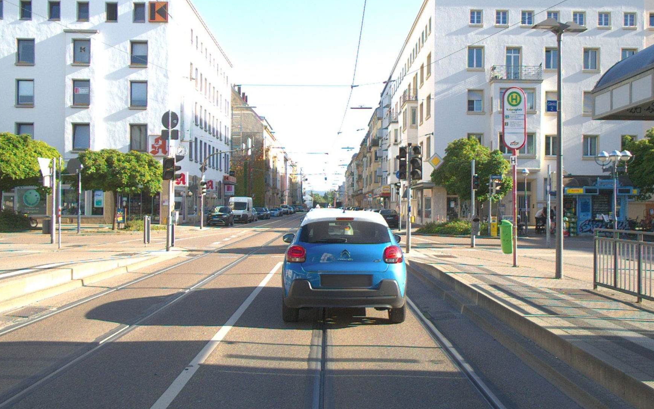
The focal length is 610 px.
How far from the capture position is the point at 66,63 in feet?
153

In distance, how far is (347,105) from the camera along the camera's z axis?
154ft

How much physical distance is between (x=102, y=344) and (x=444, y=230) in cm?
3224

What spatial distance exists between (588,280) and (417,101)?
45604mm

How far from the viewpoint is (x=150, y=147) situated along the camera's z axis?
4648 centimetres

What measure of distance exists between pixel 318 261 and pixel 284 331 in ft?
3.06

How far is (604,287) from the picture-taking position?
971 cm

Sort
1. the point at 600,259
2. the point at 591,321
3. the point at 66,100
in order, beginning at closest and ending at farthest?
1. the point at 591,321
2. the point at 600,259
3. the point at 66,100

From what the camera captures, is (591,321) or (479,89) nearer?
(591,321)

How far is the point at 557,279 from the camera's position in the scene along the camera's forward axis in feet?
35.3

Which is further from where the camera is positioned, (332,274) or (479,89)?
(479,89)

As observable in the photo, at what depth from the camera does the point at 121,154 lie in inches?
1501

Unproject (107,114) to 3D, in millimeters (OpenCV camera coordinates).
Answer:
(-16587, -6523, 46697)

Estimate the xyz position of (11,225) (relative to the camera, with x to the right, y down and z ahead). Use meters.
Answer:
(-19.32, 1.23, 37.95)

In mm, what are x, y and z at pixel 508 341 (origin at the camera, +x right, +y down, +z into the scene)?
(2090, 1505, 6961)

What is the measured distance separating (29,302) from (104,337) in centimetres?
311

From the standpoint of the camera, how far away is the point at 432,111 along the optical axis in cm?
4741

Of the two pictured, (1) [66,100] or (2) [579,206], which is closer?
(2) [579,206]

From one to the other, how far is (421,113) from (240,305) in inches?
1826

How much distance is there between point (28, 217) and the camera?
39.6 m

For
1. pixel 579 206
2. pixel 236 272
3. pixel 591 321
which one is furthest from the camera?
pixel 579 206

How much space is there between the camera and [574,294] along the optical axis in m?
8.77

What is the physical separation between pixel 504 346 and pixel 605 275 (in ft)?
12.1
